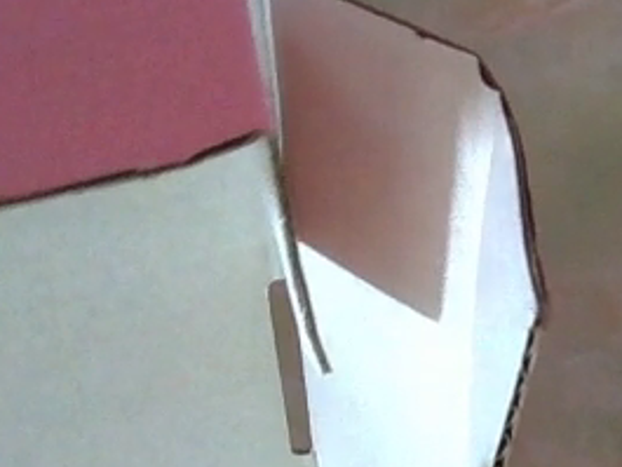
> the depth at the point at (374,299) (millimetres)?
About 113 millimetres.
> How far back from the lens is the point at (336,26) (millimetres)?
Roughly 94 millimetres from the viewpoint.
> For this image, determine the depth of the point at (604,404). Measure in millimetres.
Roughly 190 millimetres.
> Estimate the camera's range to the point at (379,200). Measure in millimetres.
The depth is 102 millimetres.
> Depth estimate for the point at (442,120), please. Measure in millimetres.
Looks like 90 millimetres.
